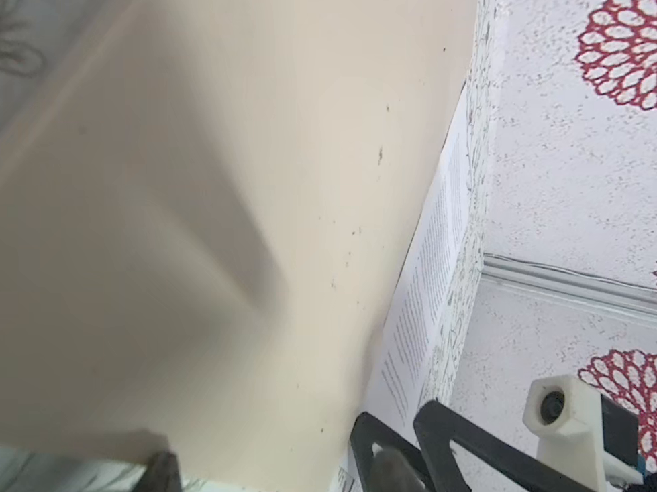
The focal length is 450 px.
### Is the spot at pixel (601, 287) more distant from the camera than 10 in? Return JSON.
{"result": true}

### How far is the spot at pixel (605, 341) to the spot at pixel (641, 217) in inches? Return JSON.
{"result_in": 8.9}

### Which is further into the scene, the spot at pixel (370, 177) or the spot at pixel (561, 348)? Return JSON.
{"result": "spot at pixel (561, 348)"}

### How far back from the lens is the spot at pixel (605, 341) in inches? Return JSON.
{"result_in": 31.5}

### What is the distance between the camera and the spot at pixel (552, 308) in inches? Return JSON.
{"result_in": 33.2}

### Given the spot at pixel (641, 217) and the spot at pixel (359, 154), return the one closer to the camera. Return JSON.
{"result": "spot at pixel (359, 154)"}

